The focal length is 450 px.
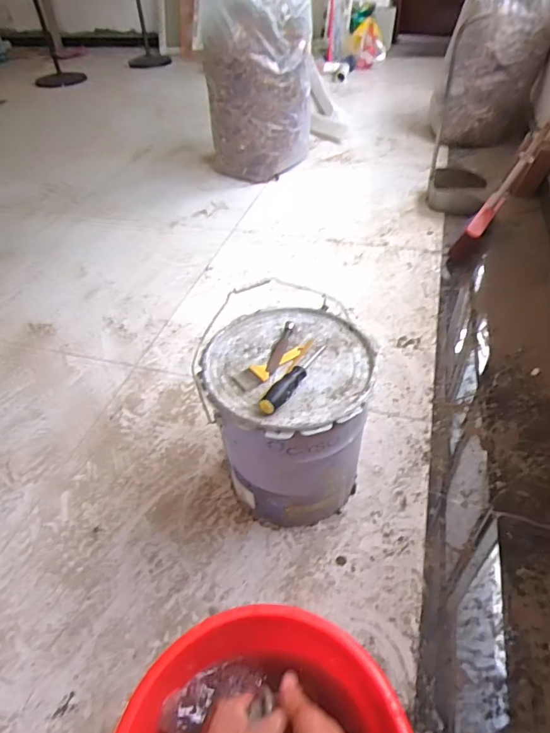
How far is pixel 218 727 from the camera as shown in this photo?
456mm

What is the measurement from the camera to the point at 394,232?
5.470ft

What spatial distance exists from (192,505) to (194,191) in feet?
5.363

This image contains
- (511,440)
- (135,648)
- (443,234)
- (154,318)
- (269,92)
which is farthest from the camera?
(269,92)

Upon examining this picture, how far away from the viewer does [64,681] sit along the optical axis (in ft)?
2.344

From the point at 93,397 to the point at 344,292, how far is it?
797 millimetres

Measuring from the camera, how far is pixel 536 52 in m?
1.977

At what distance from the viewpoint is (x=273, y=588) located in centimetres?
80.7

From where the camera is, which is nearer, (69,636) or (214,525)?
(69,636)

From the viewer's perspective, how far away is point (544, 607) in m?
0.758

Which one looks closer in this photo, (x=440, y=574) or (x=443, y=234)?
(x=440, y=574)

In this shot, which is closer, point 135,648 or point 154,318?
point 135,648

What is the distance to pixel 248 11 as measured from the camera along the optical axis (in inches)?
67.63

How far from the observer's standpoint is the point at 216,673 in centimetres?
55.8

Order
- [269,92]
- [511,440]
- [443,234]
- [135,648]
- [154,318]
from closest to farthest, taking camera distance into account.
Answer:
[135,648]
[511,440]
[154,318]
[443,234]
[269,92]

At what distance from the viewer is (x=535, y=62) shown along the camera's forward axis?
6.618ft

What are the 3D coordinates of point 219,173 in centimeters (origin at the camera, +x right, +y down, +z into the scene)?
(-26.6, -92.0, 215.3)

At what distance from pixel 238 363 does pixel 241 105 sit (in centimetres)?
160.7

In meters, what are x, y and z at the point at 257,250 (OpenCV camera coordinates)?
(-0.063, -0.421, 1.646)

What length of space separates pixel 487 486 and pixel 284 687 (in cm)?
61.7

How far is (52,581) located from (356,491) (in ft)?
1.980

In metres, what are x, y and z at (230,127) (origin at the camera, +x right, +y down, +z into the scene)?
(-0.195, -1.051, 1.985)

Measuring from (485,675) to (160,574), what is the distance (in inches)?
22.04
